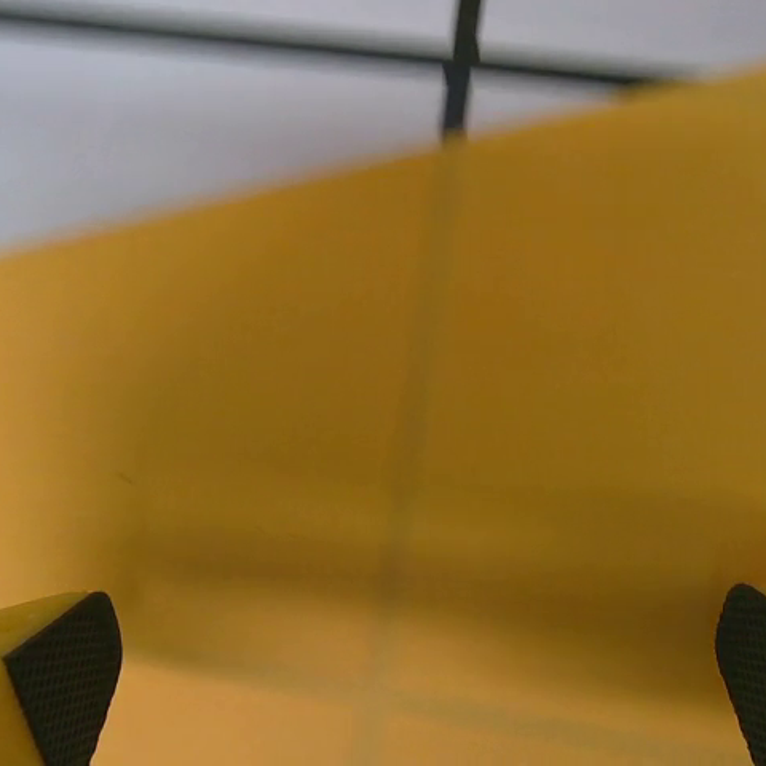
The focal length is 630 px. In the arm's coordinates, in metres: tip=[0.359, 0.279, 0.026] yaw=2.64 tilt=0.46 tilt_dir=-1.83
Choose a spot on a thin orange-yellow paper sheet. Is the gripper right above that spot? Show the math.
Thin orange-yellow paper sheet: at (415, 447)
Spot straight below the gripper: (422, 602)
Offset right in the image ~ -0.001 m
Offset up in the image ~ 0.025 m
Image right, in the arm's axes = (cos(yaw), sin(yaw)) = (cos(2.64), sin(2.64)) = (-0.877, 0.481)
Image up, in the arm's axes = (-sin(yaw), cos(yaw)) = (-0.481, -0.877)
Move = offset right * image right + offset up * image up = -0.001 * (-0.877, 0.481) + 0.025 * (-0.481, -0.877) = (-0.011, -0.022) m
Goal = tip + move = (0.359, 0.279) + (-0.011, -0.022) = (0.348, 0.257) m
Length of the move = sqrt((-0.011)**2 + (-0.022)**2) = 0.025 m
Lined up (within 0.02 m)? 0.025 >= 0.02, so no
